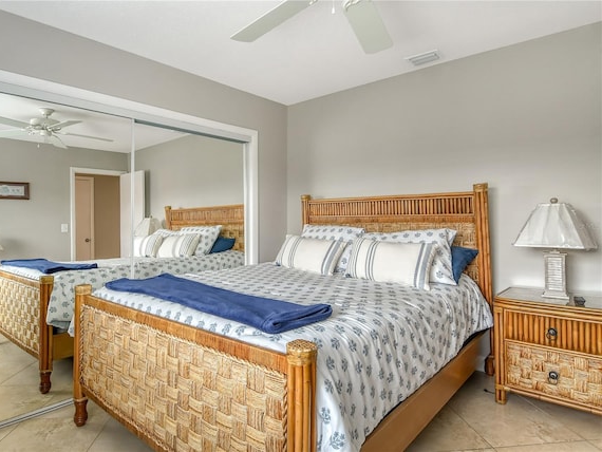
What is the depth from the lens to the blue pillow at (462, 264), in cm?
267.0
